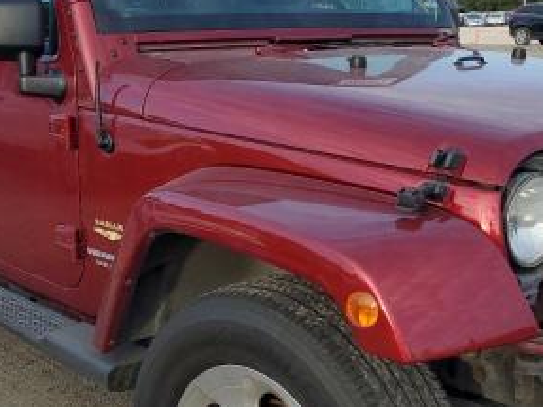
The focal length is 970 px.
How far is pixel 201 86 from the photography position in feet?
9.57

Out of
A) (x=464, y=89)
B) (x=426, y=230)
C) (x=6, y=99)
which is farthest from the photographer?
(x=6, y=99)

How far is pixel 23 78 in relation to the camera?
3328 millimetres

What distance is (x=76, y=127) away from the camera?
3.26 m

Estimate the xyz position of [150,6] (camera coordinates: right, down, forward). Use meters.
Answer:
(-0.41, -0.67, 3.31)

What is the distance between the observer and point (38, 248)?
3.58m

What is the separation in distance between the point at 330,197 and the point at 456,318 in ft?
1.65

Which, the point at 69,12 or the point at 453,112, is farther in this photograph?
the point at 69,12

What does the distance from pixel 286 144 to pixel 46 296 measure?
144 centimetres

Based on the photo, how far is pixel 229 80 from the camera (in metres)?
2.90

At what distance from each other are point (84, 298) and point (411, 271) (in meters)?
1.61

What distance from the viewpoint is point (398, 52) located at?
359cm

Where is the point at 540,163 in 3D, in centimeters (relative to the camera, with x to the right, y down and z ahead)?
(65, -10, 235)

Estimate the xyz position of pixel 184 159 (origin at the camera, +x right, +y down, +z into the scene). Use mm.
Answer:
(-260, -130, 2893)

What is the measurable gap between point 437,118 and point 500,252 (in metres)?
0.41

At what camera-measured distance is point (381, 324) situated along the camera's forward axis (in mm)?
2067

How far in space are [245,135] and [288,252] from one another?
576 millimetres

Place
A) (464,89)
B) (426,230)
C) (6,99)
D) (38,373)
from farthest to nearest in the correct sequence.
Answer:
(38,373), (6,99), (464,89), (426,230)

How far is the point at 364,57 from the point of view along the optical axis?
3.27 metres

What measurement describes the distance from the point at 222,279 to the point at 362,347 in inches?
38.1

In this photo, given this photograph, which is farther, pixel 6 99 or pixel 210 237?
pixel 6 99

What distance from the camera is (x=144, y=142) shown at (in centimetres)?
301

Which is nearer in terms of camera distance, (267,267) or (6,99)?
(267,267)
